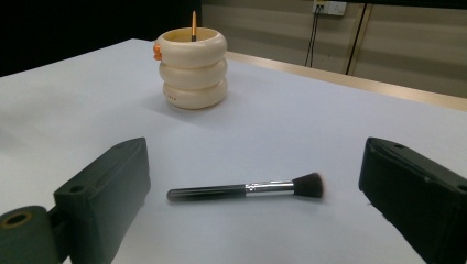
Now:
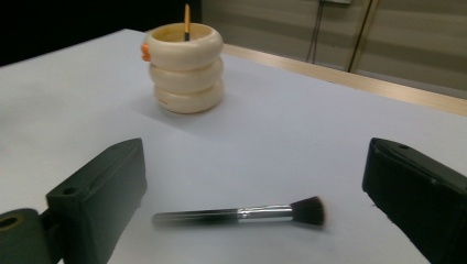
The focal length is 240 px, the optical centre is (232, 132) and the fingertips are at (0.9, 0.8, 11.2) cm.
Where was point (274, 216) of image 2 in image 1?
[278, 190]
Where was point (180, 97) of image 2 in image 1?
[187, 93]
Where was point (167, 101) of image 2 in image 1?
[176, 97]
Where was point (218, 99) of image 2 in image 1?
[223, 96]
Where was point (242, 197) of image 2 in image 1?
[248, 176]
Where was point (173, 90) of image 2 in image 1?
[181, 87]
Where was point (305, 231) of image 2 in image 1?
[305, 203]
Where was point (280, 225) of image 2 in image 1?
[283, 198]
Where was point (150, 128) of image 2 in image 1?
[159, 122]
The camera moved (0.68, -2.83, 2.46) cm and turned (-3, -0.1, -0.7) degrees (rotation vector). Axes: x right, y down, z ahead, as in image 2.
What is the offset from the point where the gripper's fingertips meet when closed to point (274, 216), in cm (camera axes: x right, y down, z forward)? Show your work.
Match in image 1: (278, 190)
Lens distortion: small
Without the rotation = (278, 190) rotated by (3, 0.1, 0.7) degrees = (277, 177)
Parallax in y = 177 - 216 = -39 px
Pixels from centre = 177 - 132 = 45 px
Depth = (focal length * move down - pixels from centre * move ahead) / parallax = (240 * (-2.83) - 45 * 2.46) / (-39) = (-679.2 - 110.7) / (-39) = -789.9 / (-39) = 20.3 cm
Right of the camera = (x - centre x) * depth / focal length = (274 - 232) * 20.3 / 240 = 3.6 cm
Down from the camera = (y - centre y) * depth / focal length = (216 - 132) * 20.3 / 240 = 7.1 cm
Offset = (right, down, depth) - fingertips = (3.6, 7.1, 20.3) - (0.9, 0.8, 11.2) = (2.7, 6.3, 9.1) cm
Between the fingers? no
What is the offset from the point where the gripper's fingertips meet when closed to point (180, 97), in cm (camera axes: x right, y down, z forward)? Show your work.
Match in image 1: (187, 93)
Lens distortion: small
Without the rotation = (187, 93) rotated by (3, 0.1, 0.7) degrees = (188, 79)
Parallax in y = 79 - 97 = -18 px
Pixels from centre = 79 - 132 = -53 px
Depth = (focal length * move down - pixels from centre * move ahead) / parallax = (240 * (-2.83) - (-53) * 2.46) / (-18) = (-679.2 - (-130.38)) / (-18) = -548.82 / (-18) = 30.5 cm
Right of the camera = (x - centre x) * depth / focal length = (180 - 232) * 30.5 / 240 = -6.6 cm
Down from the camera = (y - centre y) * depth / focal length = (97 - 132) * 30.5 / 240 = -4.4 cm
Offset = (right, down, depth) - fingertips = (-6.6, -4.4, 30.5) - (0.9, 0.8, 11.2) = (-7.5, -5.2, 19.3) cm
Between the fingers? no
